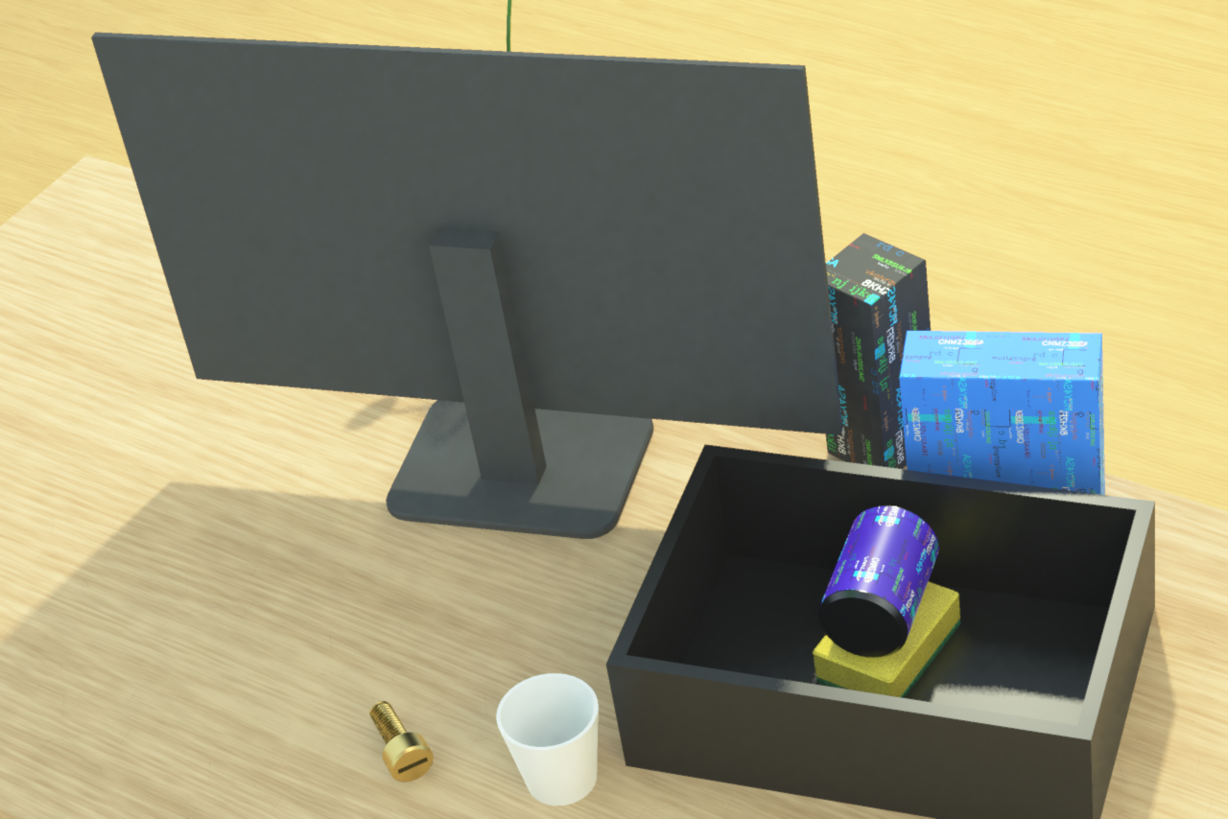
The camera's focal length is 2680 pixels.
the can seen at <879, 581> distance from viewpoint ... 7.0 feet
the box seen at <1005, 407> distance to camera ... 7.2 feet
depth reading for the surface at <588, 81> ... 7.0 feet
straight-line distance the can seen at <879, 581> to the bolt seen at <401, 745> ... 1.3 feet
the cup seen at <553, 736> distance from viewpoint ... 7.1 feet
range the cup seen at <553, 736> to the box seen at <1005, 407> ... 1.5 feet
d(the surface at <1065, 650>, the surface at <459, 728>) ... 1.7 feet
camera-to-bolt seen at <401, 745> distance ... 7.1 feet
